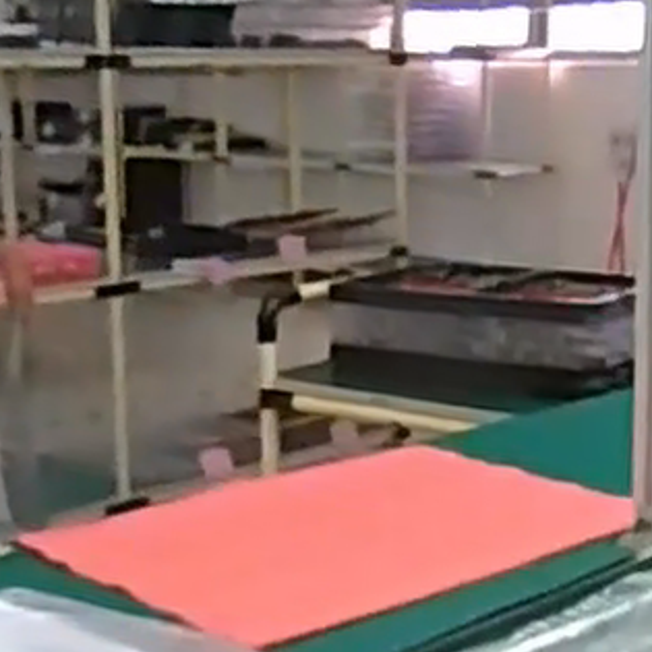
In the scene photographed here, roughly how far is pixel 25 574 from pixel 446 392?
95.8cm

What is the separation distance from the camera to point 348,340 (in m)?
2.33

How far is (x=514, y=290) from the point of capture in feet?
7.13

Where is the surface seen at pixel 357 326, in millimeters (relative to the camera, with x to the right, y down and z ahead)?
(49, 0, 2294)

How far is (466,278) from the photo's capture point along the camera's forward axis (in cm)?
228.2

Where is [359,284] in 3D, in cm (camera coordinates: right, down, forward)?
(5.1, -6.3, 227.3)

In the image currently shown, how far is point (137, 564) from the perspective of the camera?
4.639 feet

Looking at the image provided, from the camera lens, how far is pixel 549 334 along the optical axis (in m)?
2.12

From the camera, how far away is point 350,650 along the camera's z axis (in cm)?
116.8

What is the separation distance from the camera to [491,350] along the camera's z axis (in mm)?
2165

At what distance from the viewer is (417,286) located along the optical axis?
7.247ft

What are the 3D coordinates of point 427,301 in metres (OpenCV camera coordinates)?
(0.150, -0.037, 2.198)

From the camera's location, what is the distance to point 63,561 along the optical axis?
4.590ft
